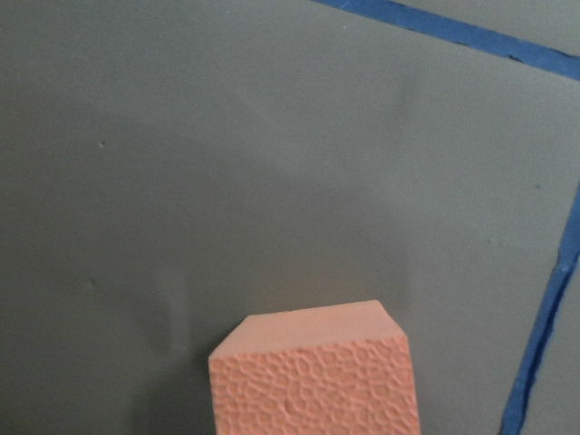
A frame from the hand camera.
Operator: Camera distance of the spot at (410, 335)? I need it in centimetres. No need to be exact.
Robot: Roughly 18 centimetres from the viewpoint.
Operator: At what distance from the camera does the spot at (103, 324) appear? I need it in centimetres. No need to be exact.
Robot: 19 centimetres from the camera.
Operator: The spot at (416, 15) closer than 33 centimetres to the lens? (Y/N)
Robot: Y
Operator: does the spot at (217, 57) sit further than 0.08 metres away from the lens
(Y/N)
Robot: Y
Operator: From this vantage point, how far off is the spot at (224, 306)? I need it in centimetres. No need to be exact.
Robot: 19 centimetres.
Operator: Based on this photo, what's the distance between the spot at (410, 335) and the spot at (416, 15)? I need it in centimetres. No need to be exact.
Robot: Roughly 14 centimetres in a straight line.
